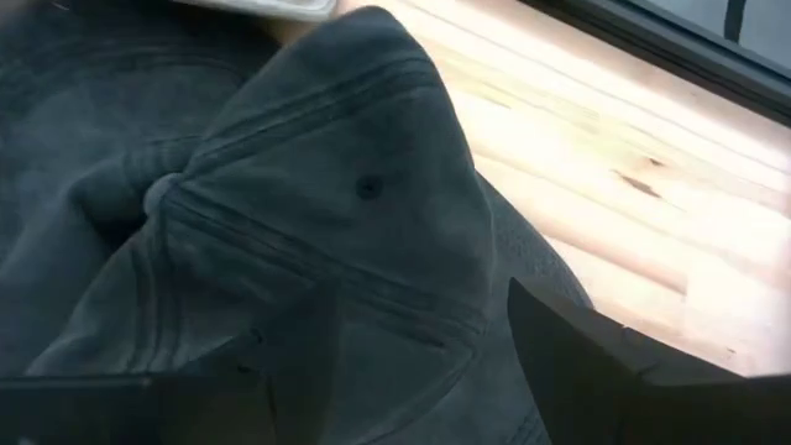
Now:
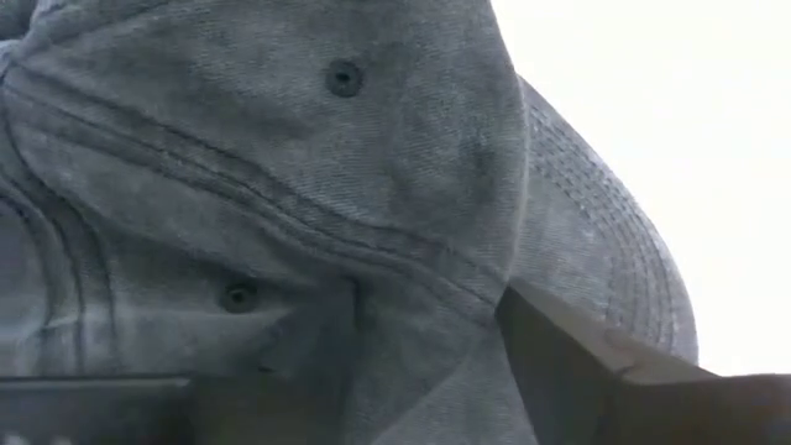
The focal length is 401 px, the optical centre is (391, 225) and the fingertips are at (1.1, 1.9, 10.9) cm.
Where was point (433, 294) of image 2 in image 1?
[443, 333]
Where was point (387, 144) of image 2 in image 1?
[401, 233]
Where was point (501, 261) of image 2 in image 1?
[484, 304]
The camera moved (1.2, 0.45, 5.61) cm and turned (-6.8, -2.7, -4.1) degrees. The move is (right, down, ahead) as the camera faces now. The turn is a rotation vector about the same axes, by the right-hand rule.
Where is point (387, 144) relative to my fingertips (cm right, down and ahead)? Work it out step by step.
In image 1: (401, 233)
Lens distortion: small
Without the rotation = (401, 233) rotated by (6.8, 2.7, 4.1) degrees = (421, 187)
Shift in y = 187 − 144 = 43 px
Pixels from centre = 187 − 225 = -38 px
Depth = (focal length × move down − pixels from centre × move ahead) / shift = (401 × 0.45 − (-38) × 5.61) / 43 = (180.45 − (-213.18)) / 43 = 393.63 / 43 = 9.2 cm
Right of the camera = (x − centre x) × depth / focal length = (387 − 391) × 9.2 / 401 = -0.1 cm
Down from the camera = (y − centre y) × depth / focal length = (144 − 225) × 9.2 / 401 = -1.9 cm
Offset = (right, down, depth) − fingertips = (-0.1, -1.9, 9.2) − (1.1, 1.9, 10.9) = (-1.2, -3.8, -1.7) cm
Between the fingers? no
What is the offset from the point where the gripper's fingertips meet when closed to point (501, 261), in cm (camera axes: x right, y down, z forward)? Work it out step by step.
In image 1: (484, 304)
Lens distortion: small
Without the rotation = (484, 304) rotated by (6.8, 2.7, 4.1) degrees = (498, 263)
Shift in x = 498 − 501 = -3 px, too small to triangulate
Depth by eye ≈ 9.5 cm
Right of the camera = (x − centre x) × depth / focal length = (501 − 391) × 9.5 / 401 = 2.6 cm
Down from the camera = (y − centre y) × depth / focal length = (261 − 225) × 9.5 / 401 = 0.9 cm
Offset = (right, down, depth) − fingertips = (2.6, 0.9, 9.5) − (1.1, 1.9, 10.9) = (1.5, -1.0, -1.4) cm
Between the fingers? maybe
